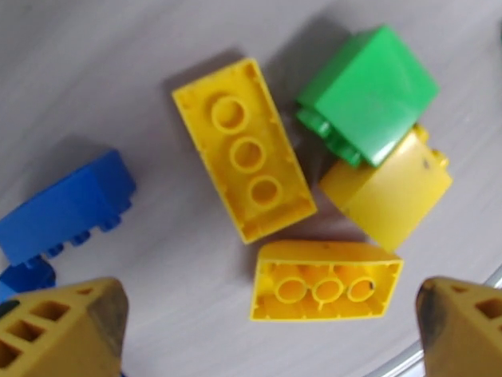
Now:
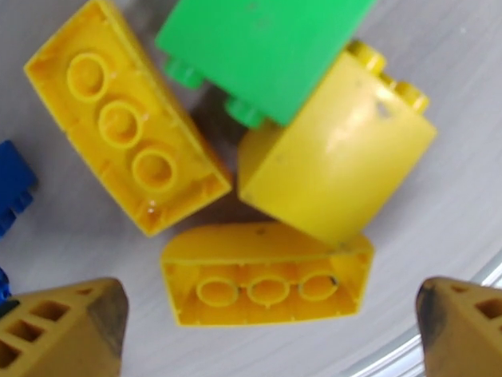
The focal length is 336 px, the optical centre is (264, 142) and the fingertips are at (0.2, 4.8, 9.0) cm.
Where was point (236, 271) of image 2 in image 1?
[310, 273]
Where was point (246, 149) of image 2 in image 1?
[331, 184]
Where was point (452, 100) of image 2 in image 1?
[456, 166]
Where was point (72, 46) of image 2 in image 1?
[222, 89]
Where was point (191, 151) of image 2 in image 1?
[297, 181]
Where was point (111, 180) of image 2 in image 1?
[228, 195]
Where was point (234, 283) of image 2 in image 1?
[305, 283]
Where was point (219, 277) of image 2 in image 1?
[296, 277]
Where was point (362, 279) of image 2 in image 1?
[391, 286]
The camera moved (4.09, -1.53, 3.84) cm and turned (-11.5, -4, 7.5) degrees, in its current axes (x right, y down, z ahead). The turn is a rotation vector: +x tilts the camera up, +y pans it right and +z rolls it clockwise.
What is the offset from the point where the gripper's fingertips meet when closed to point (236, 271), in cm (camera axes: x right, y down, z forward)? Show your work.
Match in image 1: (310, 273)
Lens distortion: small
With the camera's turn undone = (310, 273) rotated by (11.5, 4, -7.5) degrees = (343, 193)
Disparity in x = 343 - 236 = 107 px
Pixels from centre = 343 - 264 = 79 px
Depth = (focal length · move right - pixels from centre · move ahead) / disparity = (336 · 4.09 - 79 · 3.84) / 107 = (1374.24 - 303.36) / 107 = 1070.88 / 107 = 10.0 cm
Right of the camera ≈ -0.9 cm
Down from the camera ≈ 4.1 cm
From the fingertips = (right, down, depth) - fingertips = (-0.9, 4.1, 10.0) - (0.2, 4.8, 9.0) = (-1.1, -0.7, 1.0) cm
Between the fingers? maybe
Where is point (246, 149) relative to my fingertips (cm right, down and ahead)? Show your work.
Match in image 1: (331, 184)
Lens distortion: small
With the camera's turn undone = (331, 184) rotated by (11.5, 4, -7.5) degrees = (356, 106)
Disparity in x = 356 - 246 = 110 px
Pixels from centre = 356 - 264 = 92 px
Depth = (focal length · move right - pixels from centre · move ahead) / disparity = (336 · 4.09 - 92 · 3.84) / 110 = (1374.24 - 353.28) / 110 = 1020.96 / 110 = 9.3 cm
Right of the camera = (x - centre x) · depth / focal length = (246 - 264) · 9.3 / 336 = -0.5 cm
Down from the camera = (y - centre y) · depth / focal length = (149 - 142) · 9.3 / 336 = 0.2 cm
From the fingertips = (right, down, depth) - fingertips = (-0.5, 0.2, 9.3) - (0.2, 4.8, 9.0) = (-0.7, -4.6, 0.3) cm
Between the fingers? no
